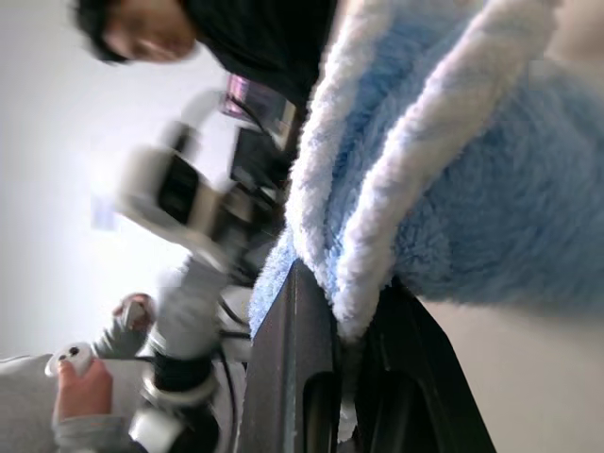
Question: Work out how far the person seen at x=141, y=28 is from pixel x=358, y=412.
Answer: Roughly 99.9 cm

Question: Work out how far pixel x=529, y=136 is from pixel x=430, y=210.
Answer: Roughly 2.2 cm

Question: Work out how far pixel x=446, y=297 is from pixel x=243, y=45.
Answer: Roughly 90.9 cm

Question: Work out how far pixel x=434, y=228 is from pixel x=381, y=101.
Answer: Roughly 2.5 cm

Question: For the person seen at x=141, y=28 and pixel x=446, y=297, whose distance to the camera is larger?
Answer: The person seen at x=141, y=28

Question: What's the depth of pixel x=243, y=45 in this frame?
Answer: Roughly 86.0 cm

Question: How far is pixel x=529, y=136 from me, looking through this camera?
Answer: Roughly 6.5 cm

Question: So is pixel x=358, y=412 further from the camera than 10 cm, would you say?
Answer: No

